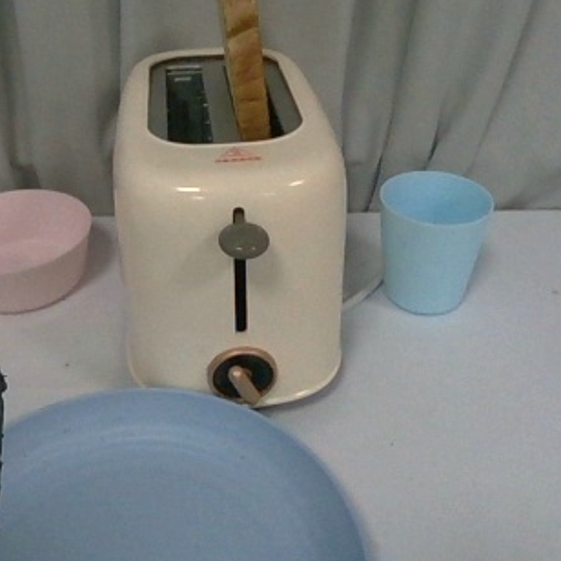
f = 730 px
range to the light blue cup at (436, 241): 47.6 cm.
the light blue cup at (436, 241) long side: 10.2 cm.
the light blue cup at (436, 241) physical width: 6.6 cm.
